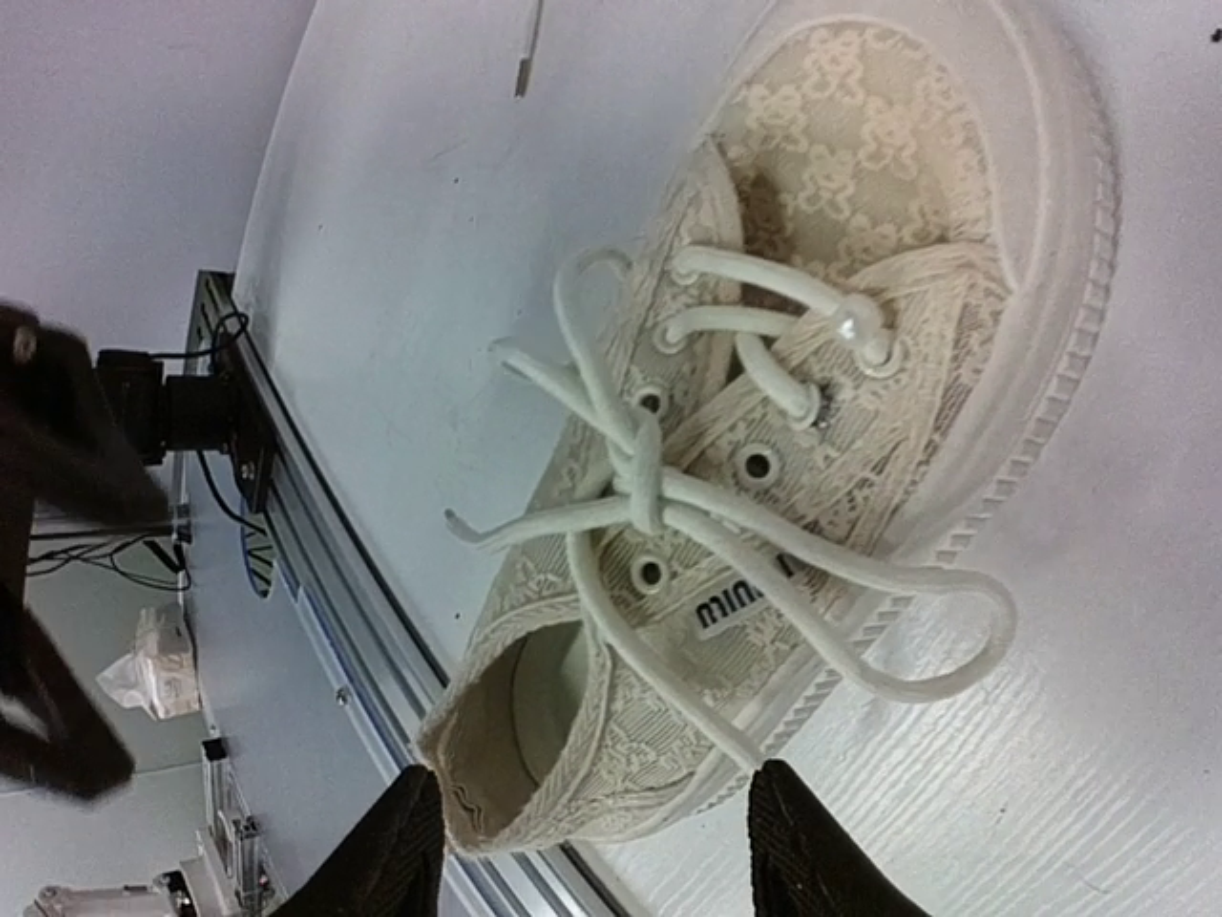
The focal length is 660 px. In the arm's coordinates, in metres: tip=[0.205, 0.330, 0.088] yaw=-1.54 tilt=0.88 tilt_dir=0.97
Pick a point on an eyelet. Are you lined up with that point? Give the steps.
Eyelet: pixel (652, 574)
Spot straight below the gripper: (612, 789)
Gap right in the image ~ -0.022 m (measured in the arm's xy plane; from this camera angle, the point appears right of the landing spot)
Gap up in the image ~ 0.028 m
Image right, in the arm's axes = (cos(yaw), sin(yaw)) = (cos(-1.54), sin(-1.54)) = (0.031, -1.000)
Image up, in the arm's axes = (-sin(yaw), cos(yaw)) = (1.000, 0.031)
Move = gap right * image right + gap up * image up = -0.022 * (0.031, -1.000) + 0.028 * (1.000, 0.031) = (0.027, 0.023) m
New position = tip + move = (0.205, 0.330) + (0.027, 0.023) = (0.232, 0.353) m
Length of the move = sqrt(0.027**2 + 0.023**2) = 0.035 m
Lined up (within 0.02 m)? 0.035 >= 0.02, so no
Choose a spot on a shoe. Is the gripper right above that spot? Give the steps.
Shoe: pixel (842, 354)
Spot straight below the gripper: (612, 789)
Gap right in the image ~ 0.018 m
Gap up in the image ~ 0.069 m
Image right, in the arm's axes = (cos(yaw), sin(yaw)) = (cos(-1.54), sin(-1.54)) = (0.031, -1.000)
Image up, in the arm's axes = (-sin(yaw), cos(yaw)) = (1.000, 0.031)
Move = gap right * image right + gap up * image up = 0.018 * (0.031, -1.000) + 0.069 * (1.000, 0.031) = (0.070, -0.016) m
New position = tip + move = (0.205, 0.330) + (0.070, -0.016) = (0.275, 0.314) m
Length of the move = sqrt(0.070**2 + (-0.016)**2) = 0.072 m
Lined up (within 0.02 m)? 0.072 >= 0.02, so no
